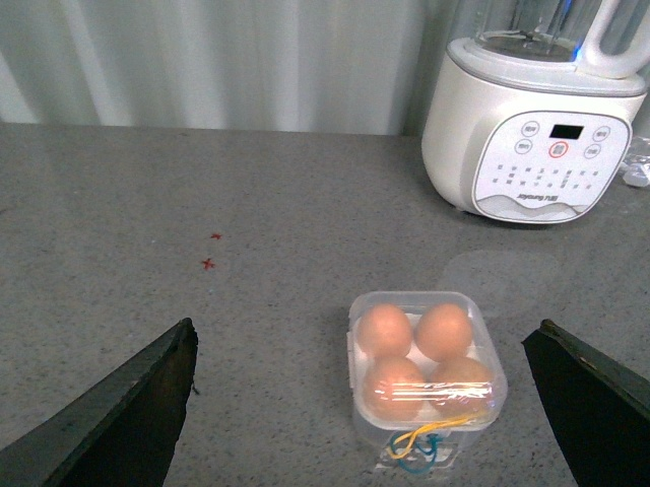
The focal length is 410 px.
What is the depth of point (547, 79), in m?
0.399
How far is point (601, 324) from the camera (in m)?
0.383
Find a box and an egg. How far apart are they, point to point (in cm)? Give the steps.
Box: at (479, 400), depth ≈ 25.2 cm
Egg: at (443, 334), depth ≈ 29.7 cm
Offset in the image plane ≈ 3.4 cm
Depth offset = 29.7 - 25.2 = 4.5 cm
Straight-line distance = √(offset in the image plane² + depth offset²) = √(3.4² + 4.5²) = 5.6 cm
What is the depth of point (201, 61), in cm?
62.3
